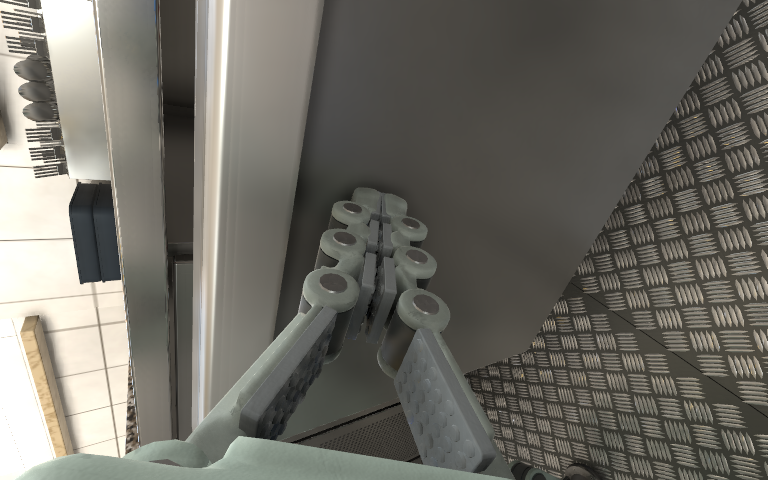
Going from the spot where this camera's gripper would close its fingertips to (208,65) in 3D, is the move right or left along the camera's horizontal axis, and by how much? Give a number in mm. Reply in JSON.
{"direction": "left", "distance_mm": 47}

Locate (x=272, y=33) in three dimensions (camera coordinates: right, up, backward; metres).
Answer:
(-0.032, 0.058, -0.097)

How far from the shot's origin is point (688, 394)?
64.6 centimetres

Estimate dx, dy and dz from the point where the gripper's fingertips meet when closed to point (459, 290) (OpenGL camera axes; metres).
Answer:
(0.058, -0.041, -0.098)

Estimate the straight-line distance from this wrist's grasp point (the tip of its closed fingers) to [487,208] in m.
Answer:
0.095

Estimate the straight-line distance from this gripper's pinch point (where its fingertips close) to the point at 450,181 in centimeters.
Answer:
6.0

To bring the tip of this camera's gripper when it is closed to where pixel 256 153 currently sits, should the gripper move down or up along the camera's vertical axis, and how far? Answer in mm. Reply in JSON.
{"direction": "up", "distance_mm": 24}

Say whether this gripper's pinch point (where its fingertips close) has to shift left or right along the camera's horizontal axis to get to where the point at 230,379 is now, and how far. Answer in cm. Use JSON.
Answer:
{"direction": "left", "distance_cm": 6.7}

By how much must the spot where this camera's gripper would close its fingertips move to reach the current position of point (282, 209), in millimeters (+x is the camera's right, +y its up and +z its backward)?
(-33, 7, 22)

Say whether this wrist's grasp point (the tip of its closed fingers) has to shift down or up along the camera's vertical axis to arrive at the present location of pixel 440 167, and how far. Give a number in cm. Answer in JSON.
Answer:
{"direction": "up", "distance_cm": 3.3}

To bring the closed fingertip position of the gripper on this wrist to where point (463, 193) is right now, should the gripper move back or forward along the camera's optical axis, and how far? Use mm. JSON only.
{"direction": "forward", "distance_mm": 46}

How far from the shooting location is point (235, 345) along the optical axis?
150mm

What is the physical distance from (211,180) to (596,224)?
311 mm

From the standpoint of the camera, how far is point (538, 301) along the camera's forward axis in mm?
329

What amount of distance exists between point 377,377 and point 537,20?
236 millimetres

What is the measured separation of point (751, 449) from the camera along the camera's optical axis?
1.899ft

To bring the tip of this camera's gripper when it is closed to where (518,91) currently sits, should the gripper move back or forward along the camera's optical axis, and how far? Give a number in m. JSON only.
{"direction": "forward", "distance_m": 0.026}

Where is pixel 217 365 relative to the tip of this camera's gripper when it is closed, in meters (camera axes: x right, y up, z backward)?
(-0.069, -0.060, -0.001)

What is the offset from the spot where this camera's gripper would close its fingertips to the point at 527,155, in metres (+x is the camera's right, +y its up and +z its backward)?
(0.090, 0.046, -0.057)

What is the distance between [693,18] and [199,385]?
363 millimetres
